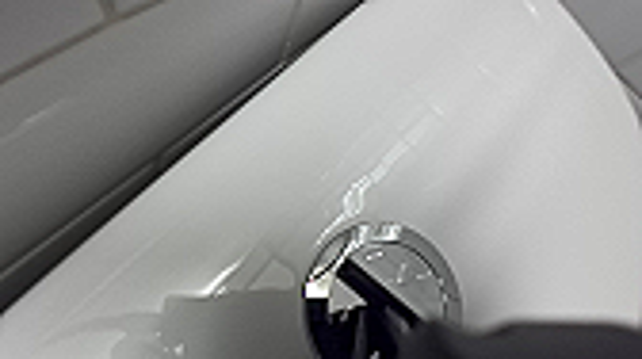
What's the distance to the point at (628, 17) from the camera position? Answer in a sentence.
The point at (628, 17) lies at roughly 24.1 centimetres from the camera.
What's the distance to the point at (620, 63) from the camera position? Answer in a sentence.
The point at (620, 63) lies at roughly 25.8 centimetres from the camera.
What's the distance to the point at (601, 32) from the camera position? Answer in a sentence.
The point at (601, 32) lies at roughly 25.5 centimetres from the camera.
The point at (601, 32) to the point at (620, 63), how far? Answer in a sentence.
The segment joining the point at (601, 32) and the point at (620, 63) has a length of 2.8 centimetres.
